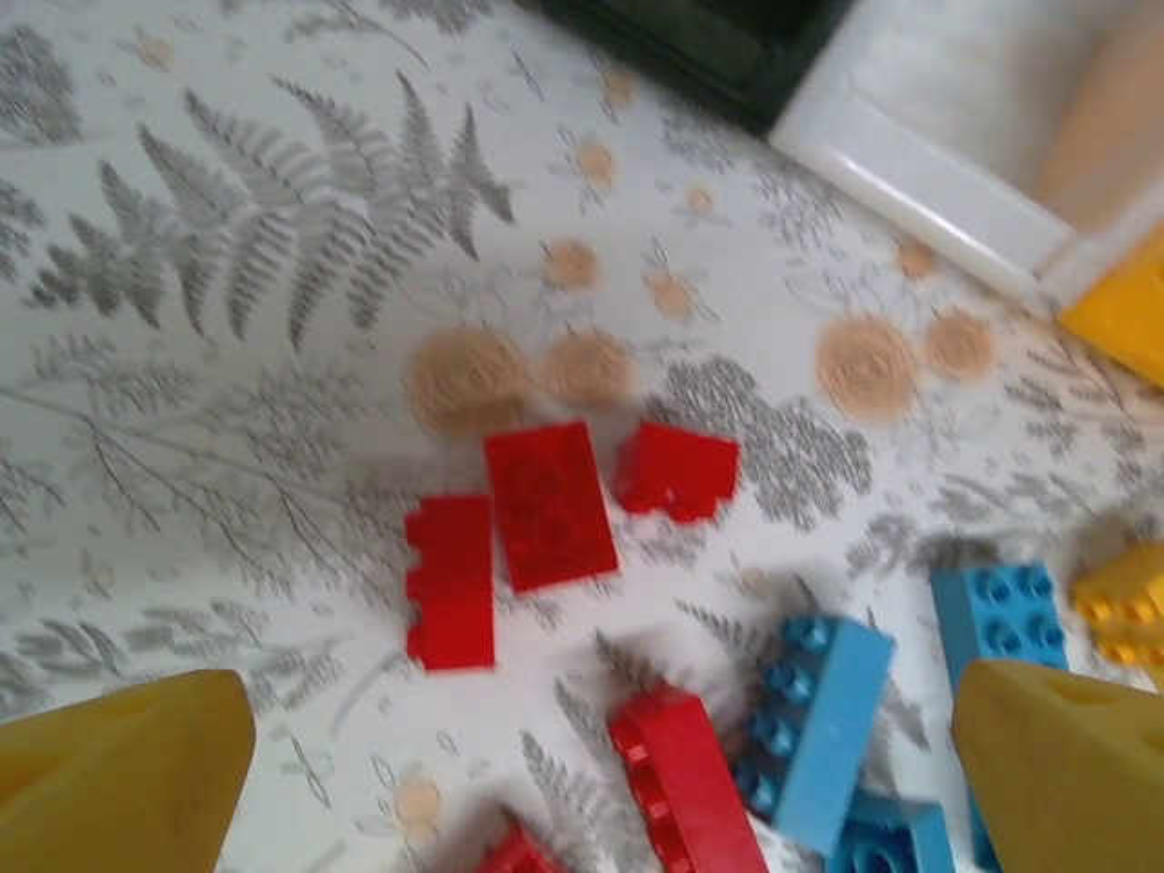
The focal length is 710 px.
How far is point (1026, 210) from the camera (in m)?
0.237
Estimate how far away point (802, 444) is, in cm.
25.3
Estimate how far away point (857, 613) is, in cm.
24.3
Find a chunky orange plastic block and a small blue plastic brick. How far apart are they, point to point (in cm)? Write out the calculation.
Chunky orange plastic block: at (1117, 317), depth ≈ 24.2 cm
Small blue plastic brick: at (797, 768), depth ≈ 19.7 cm
Offset in the image plane ≈ 18.3 cm
Depth offset = 24.2 − 19.7 = 4.5 cm
Total distance = √(offset in the image plane² + depth offset²) = √(18.3² + 4.5²) = 18.8 cm
